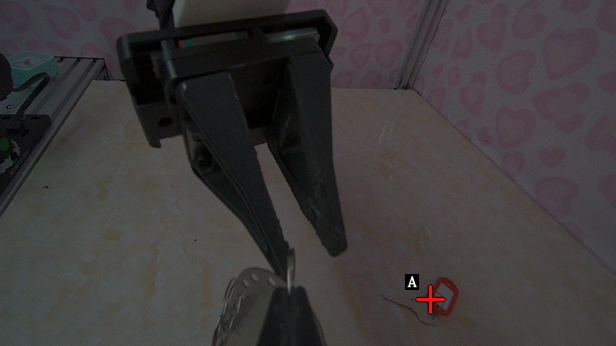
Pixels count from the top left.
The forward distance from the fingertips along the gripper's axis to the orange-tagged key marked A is 5.2 inches.
